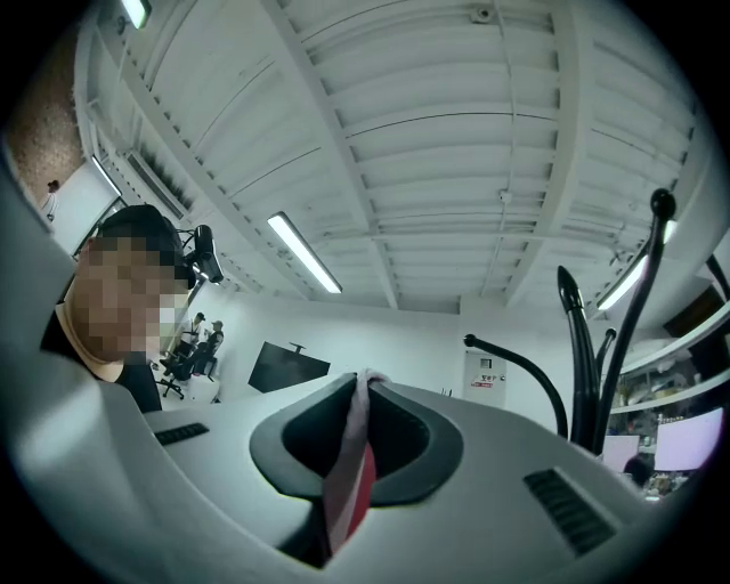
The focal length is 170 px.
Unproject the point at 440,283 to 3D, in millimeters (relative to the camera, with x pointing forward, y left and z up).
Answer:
(2033, -969, 83)

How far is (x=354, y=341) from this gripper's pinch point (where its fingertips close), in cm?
243.1

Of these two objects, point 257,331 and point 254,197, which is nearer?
point 254,197

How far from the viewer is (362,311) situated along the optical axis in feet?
8.789

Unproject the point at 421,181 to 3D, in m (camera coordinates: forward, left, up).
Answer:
(1.108, -0.429, 0.794)

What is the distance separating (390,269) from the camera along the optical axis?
6.609 ft

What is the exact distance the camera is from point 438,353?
1.946m

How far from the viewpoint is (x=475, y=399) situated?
54.21 inches

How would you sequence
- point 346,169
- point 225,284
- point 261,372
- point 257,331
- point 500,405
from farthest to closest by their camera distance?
point 225,284 → point 257,331 → point 261,372 → point 500,405 → point 346,169

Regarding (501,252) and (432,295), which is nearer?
(501,252)

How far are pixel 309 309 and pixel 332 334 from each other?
76.3 centimetres

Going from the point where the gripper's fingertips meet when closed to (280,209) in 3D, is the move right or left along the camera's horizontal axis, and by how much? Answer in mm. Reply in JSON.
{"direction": "left", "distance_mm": 902}

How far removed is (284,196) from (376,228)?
0.995 m

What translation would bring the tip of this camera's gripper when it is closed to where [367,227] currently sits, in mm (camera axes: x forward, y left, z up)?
(1281, -49, 575)

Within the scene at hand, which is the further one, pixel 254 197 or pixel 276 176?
pixel 254 197

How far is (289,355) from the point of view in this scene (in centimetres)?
215.0

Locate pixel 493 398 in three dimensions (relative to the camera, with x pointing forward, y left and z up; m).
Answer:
(1.312, -1.306, -1.089)

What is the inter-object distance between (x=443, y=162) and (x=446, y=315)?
6.024ft

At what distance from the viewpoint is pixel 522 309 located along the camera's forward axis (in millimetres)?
1656

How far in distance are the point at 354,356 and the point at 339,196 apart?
6.444 feet

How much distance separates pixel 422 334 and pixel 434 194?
5.478 feet

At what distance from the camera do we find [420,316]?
7.597ft

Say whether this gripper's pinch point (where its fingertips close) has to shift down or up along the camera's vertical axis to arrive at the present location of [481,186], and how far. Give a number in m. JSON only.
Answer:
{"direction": "up", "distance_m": 0.791}

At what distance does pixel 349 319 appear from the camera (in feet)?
8.776

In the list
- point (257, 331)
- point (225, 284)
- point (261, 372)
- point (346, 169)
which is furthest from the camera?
point (225, 284)

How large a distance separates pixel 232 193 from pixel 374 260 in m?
1.879

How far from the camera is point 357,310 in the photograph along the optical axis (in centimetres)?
272.6
